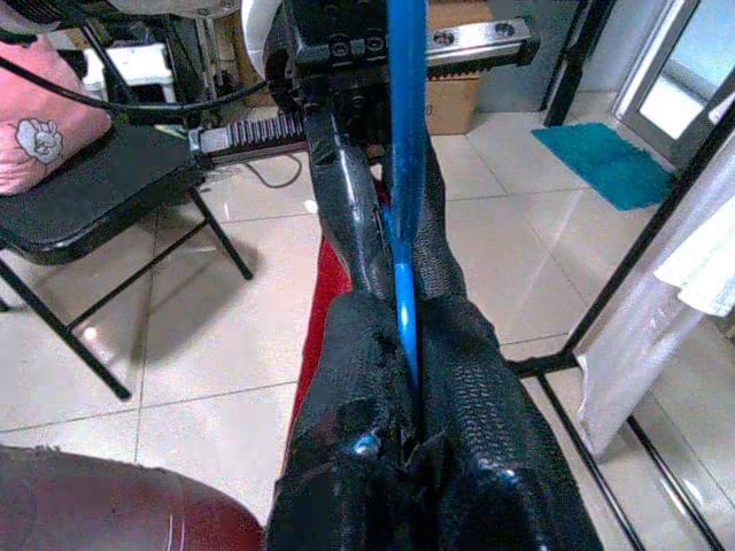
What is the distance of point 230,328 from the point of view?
1035 millimetres

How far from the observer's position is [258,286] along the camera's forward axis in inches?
44.48

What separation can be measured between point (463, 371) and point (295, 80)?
0.104 m

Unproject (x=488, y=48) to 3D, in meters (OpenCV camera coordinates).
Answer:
(0.038, -0.068, 0.140)

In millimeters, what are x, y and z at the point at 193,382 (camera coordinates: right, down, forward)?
(-348, 228, 939)

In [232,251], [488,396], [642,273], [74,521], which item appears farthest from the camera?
[232,251]

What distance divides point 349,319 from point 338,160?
0.204 feet

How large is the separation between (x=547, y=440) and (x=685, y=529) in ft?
3.354

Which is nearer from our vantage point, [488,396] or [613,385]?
[488,396]

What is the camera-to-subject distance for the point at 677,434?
0.937m

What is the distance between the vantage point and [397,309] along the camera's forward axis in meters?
0.084

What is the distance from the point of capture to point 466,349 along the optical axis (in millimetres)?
69

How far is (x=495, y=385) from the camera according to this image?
0.063m

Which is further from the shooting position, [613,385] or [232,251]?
[232,251]

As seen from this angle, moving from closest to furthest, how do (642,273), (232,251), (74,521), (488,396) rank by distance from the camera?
(488,396) < (74,521) < (642,273) < (232,251)

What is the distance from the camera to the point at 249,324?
41.33 inches

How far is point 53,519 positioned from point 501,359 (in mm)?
267

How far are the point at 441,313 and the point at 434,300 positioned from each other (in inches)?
0.40

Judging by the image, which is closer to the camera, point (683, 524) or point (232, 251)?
point (683, 524)

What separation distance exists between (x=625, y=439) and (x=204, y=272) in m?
1.009

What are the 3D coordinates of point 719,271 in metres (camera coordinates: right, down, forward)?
(0.385, 0.000, 0.489)

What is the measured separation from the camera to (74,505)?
25.1 centimetres

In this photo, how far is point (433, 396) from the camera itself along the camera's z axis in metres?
0.066
